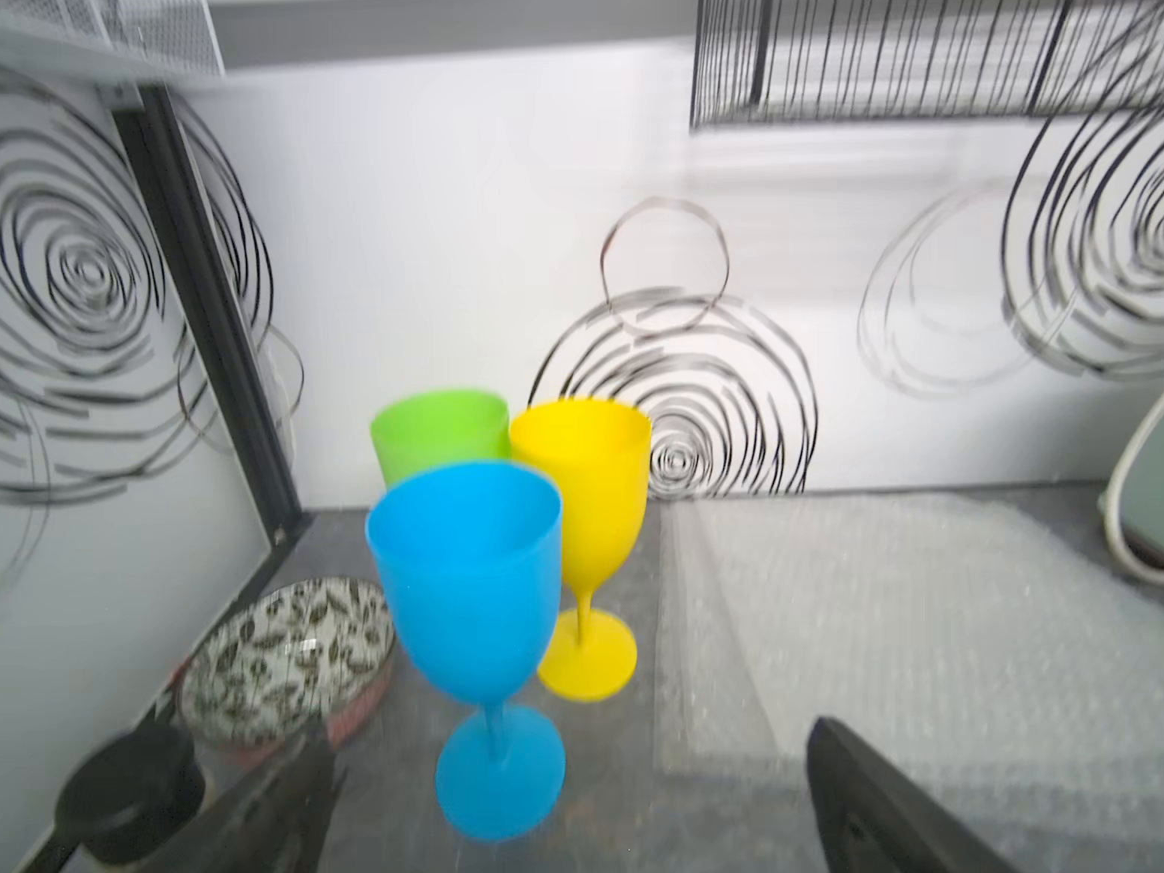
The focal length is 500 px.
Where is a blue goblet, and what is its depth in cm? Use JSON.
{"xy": [465, 529], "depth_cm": 25.8}
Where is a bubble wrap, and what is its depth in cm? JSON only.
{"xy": [910, 613], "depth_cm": 37.6}
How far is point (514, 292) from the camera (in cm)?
48.4
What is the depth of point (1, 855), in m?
0.28
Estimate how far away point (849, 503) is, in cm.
49.9
